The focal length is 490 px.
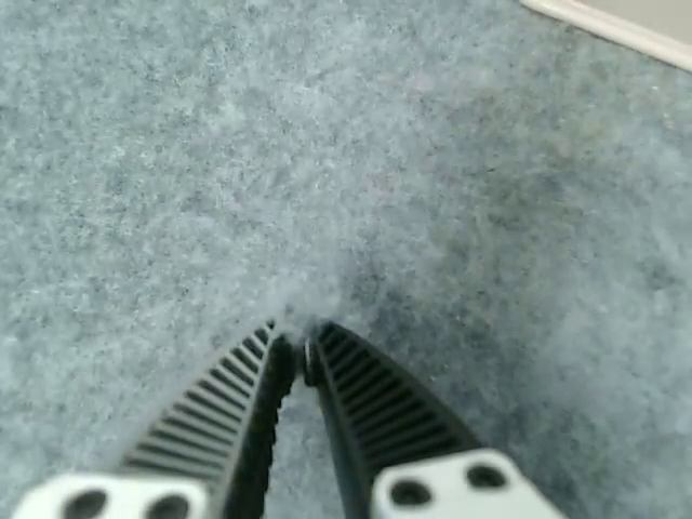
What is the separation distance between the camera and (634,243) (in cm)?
15.8

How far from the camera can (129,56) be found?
17.3 cm

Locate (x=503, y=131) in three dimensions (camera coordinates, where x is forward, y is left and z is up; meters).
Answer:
(0.167, -0.054, 0.044)

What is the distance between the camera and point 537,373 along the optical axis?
148mm

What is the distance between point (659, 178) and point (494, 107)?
5.9 cm

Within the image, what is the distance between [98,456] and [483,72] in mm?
175

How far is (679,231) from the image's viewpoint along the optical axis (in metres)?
0.159

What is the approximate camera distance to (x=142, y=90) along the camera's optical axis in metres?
0.170

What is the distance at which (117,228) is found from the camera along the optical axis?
158mm

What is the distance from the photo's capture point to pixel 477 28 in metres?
0.178

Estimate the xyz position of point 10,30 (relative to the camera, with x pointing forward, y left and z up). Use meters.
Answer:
(0.175, 0.121, 0.083)

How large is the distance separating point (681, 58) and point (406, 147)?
10.7 centimetres

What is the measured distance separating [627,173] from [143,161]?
162 millimetres

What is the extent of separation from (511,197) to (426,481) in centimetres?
11.3

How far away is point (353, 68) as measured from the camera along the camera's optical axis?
0.569ft

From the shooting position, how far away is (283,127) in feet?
0.549

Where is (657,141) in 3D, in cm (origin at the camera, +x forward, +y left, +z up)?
(16.7, -10.7, 4.1)

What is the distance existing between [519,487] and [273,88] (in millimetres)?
146
